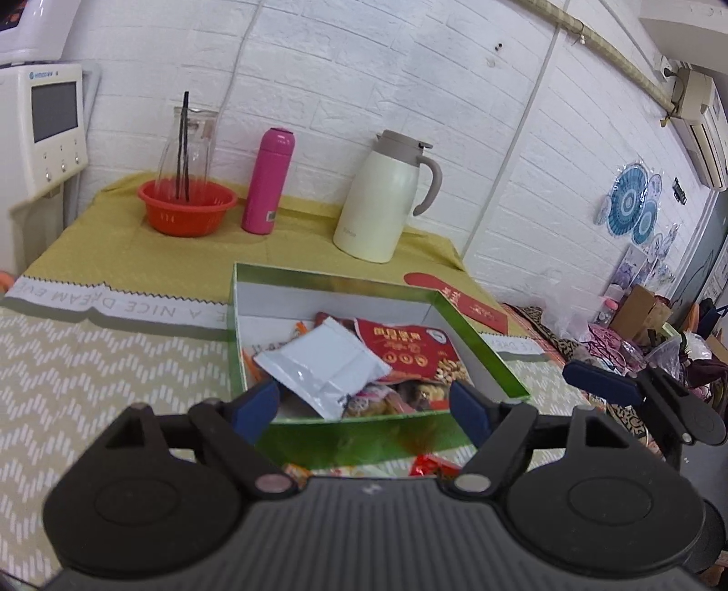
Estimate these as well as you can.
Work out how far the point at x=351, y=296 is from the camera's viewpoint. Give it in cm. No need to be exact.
The camera is 42 cm from the point at x=351, y=296.
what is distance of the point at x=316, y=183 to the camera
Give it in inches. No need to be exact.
I'd estimate 26 in.
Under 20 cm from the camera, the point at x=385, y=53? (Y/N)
N
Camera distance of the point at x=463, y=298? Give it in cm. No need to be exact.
Depth: 67 cm.
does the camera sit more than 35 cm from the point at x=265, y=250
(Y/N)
Y
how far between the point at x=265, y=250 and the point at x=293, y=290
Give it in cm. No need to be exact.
Around 20 cm, point to point.
